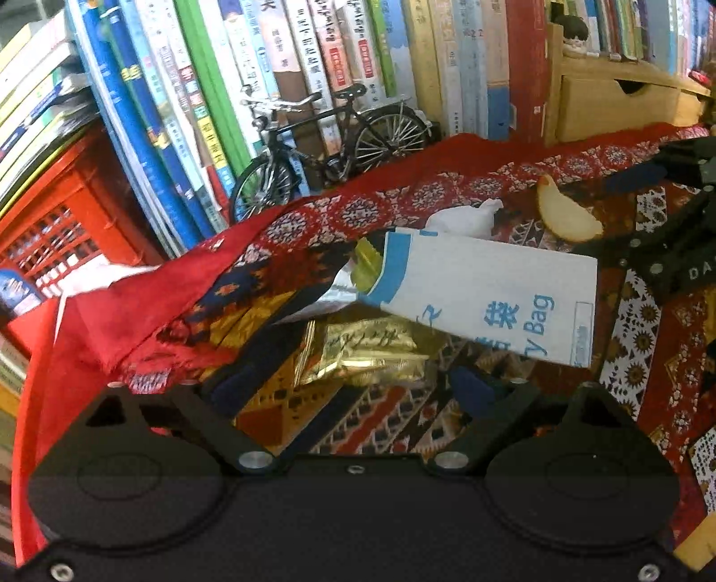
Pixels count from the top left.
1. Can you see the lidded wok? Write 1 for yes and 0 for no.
0
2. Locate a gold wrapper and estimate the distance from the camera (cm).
(362,354), 16.3 cm
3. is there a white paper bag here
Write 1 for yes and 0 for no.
1
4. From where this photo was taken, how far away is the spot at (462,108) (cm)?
27.3 cm
